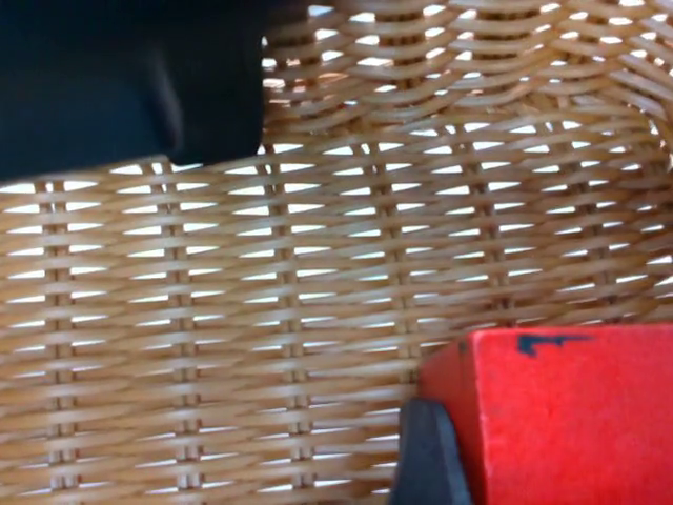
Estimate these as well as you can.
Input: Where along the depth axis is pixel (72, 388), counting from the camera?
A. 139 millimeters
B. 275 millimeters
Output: A
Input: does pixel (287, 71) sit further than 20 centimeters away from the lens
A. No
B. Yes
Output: A
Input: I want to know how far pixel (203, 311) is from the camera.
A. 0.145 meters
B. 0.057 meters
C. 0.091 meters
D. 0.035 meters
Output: A
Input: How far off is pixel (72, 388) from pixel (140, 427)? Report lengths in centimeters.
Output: 1.7 centimeters
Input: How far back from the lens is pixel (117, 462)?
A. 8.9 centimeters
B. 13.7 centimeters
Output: B
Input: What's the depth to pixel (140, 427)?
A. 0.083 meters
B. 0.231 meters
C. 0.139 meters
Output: C
